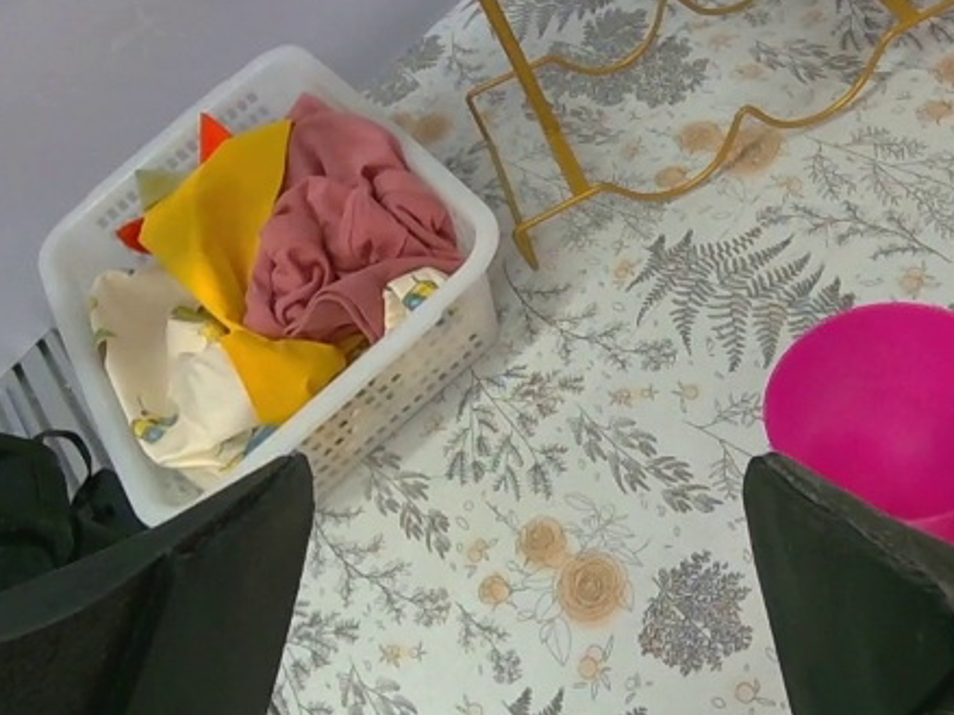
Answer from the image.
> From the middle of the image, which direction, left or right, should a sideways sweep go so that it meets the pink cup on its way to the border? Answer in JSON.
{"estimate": "right"}
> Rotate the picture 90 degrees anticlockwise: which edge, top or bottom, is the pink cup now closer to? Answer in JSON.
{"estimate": "top"}
